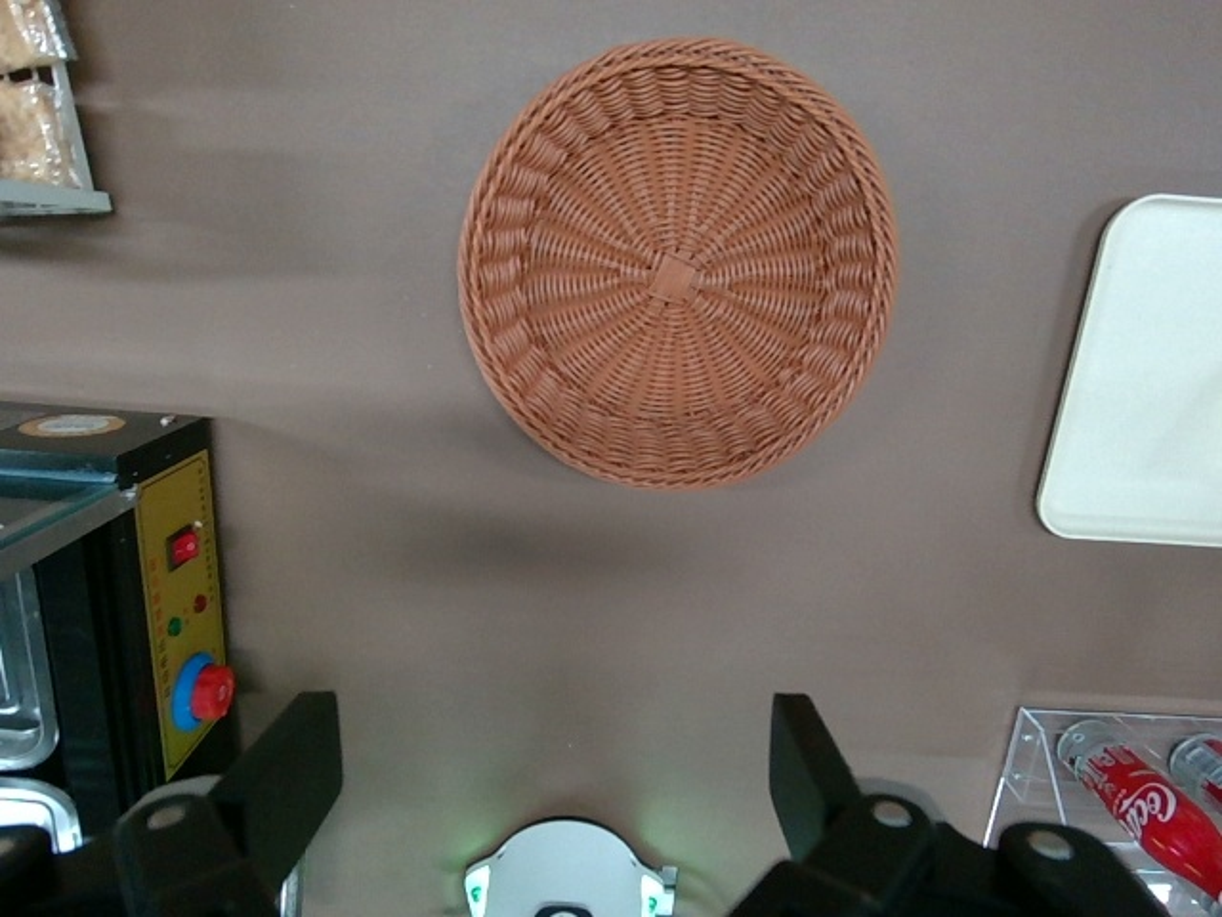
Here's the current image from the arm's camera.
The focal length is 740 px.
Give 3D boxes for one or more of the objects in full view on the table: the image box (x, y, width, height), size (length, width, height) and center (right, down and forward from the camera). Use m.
round wicker basket: [458, 40, 439, 449]; [0.284, 0.283, 0.060]; [0.045, -0.125, 0.523] m

